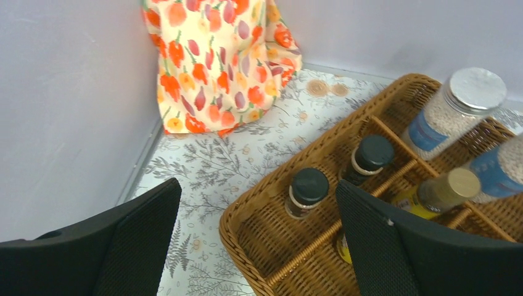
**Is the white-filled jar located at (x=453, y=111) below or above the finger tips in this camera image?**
above

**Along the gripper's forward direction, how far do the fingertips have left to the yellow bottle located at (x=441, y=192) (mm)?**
about 49 mm

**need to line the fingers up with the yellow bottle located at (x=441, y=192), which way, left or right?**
right

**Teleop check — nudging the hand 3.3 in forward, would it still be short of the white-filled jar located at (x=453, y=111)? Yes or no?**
yes

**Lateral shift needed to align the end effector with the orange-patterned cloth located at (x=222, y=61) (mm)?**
left: 57 mm

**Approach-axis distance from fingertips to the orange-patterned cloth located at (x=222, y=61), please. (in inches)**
about 10.6 in

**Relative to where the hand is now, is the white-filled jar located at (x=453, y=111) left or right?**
right

